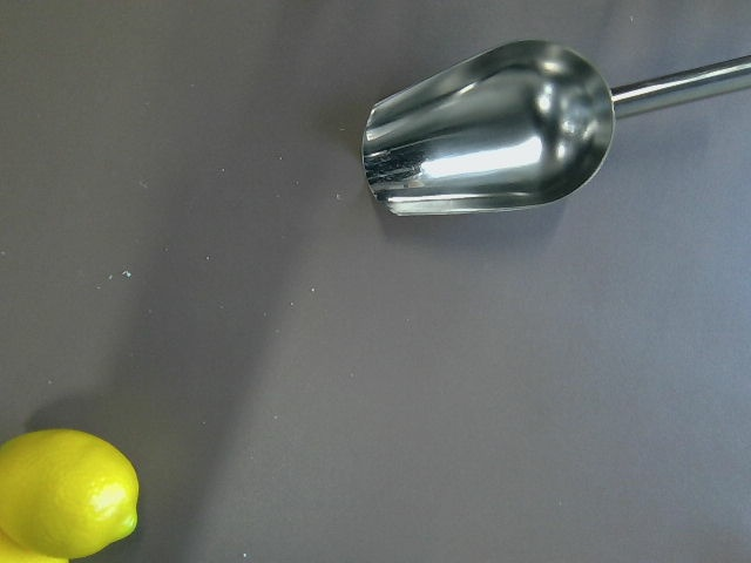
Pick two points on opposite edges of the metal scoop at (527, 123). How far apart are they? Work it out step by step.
Actual span ≈ 20.3 cm
Edge pixels: (361, 147), (705, 98)
Apparent span = sqrt((705 - 361)^2 + (147 - 98)^2) = 347 px
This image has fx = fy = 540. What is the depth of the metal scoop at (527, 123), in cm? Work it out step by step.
Distance from the camera = focal length * actual span / apparent span = 540 * 20.3 / 347 = 31.6 cm
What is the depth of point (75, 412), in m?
0.350
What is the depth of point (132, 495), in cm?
31.8
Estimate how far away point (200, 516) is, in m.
0.356
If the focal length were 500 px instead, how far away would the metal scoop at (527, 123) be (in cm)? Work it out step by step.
Distance from the camera = focal length * actual span / apparent span = 500 * 20.3 / 347 = 29.3 cm
